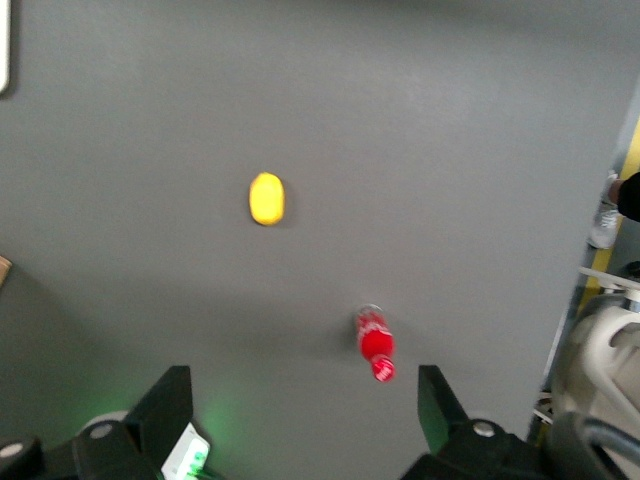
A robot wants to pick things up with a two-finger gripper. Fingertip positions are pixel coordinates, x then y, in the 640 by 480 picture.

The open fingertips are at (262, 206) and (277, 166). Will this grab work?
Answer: No

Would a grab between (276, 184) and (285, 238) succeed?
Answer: No

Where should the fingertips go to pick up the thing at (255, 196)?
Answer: [[247, 197], [290, 200]]

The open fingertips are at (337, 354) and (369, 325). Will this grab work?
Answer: No

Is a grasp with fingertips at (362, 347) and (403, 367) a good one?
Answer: Yes

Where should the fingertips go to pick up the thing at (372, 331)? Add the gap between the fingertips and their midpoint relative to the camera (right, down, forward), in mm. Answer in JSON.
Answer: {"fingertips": [[361, 361], [396, 351]], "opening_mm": 48, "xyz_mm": [73, 156, 515]}

